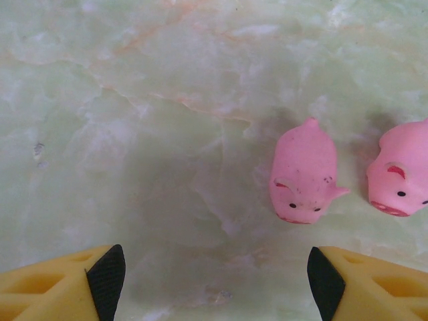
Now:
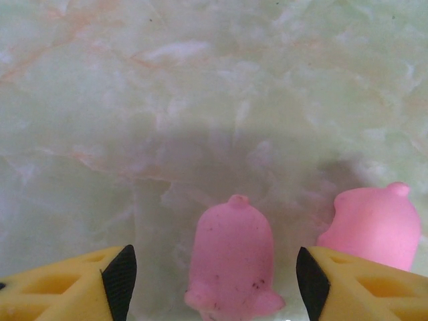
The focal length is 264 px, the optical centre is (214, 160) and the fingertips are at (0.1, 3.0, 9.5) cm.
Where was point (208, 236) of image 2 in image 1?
[290, 143]
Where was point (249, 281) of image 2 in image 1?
[321, 176]
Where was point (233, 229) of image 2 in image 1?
[309, 138]
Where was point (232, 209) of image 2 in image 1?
[307, 126]
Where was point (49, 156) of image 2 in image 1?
[160, 99]
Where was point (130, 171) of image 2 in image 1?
[220, 112]
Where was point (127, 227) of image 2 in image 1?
[216, 152]
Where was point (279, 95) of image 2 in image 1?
[334, 64]
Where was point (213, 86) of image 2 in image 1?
[283, 56]
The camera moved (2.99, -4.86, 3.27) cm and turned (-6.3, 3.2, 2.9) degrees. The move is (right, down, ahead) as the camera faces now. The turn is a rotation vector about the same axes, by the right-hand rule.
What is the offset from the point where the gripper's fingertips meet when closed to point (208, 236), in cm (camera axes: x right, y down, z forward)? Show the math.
In image 1: (290, 143)
Lens distortion: small
Without the rotation = (290, 143) rotated by (6.3, -3.2, -2.9) degrees = (274, 111)
Parallax in y = 111 - 236 = -125 px
Pixels from centre = 111 - 160 = -49 px
Depth = (focal length * move down - pixels from centre * move ahead) / parallax = (264 * (-4.86) - (-49) * 3.27) / (-125) = (-1283.04 - (-160.23)) / (-125) = -1122.81 / (-125) = 9.0 cm
Right of the camera = (x - centre x) * depth / focal length = (208 - 214) * 9.0 / 264 = -0.2 cm
Down from the camera = (y - centre y) * depth / focal length = (236 - 160) * 9.0 / 264 = 2.6 cm
From the fingertips = (right, down, depth) - fingertips = (-0.2, 2.6, 9.0) - (0.1, 3.0, 9.5) = (-0.3, -0.4, -0.5) cm
If I closed now, would that point be between the fingertips? yes
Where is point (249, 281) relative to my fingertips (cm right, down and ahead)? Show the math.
In image 1: (321, 176)
Lens distortion: small
Without the rotation = (321, 176) rotated by (6.3, -3.2, -2.9) degrees = (304, 142)
Parallax in y = 142 - 281 = -139 px
Pixels from centre = 142 - 160 = -18 px
Depth = (focal length * move down - pixels from centre * move ahead) / parallax = (264 * (-4.86) - (-18) * 3.27) / (-139) = (-1283.04 - (-58.86)) / (-139) = -1224.18 / (-139) = 8.8 cm
Right of the camera = (x - centre x) * depth / focal length = (249 - 214) * 8.8 / 264 = 1.2 cm
Down from the camera = (y - centre y) * depth / focal length = (281 - 160) * 8.8 / 264 = 4.0 cm
From the fingertips = (right, down, depth) - fingertips = (1.2, 4.0, 8.8) - (0.1, 3.0, 9.5) = (1.1, 1.0, -0.7) cm
If I closed now, would that point be between the fingertips? yes
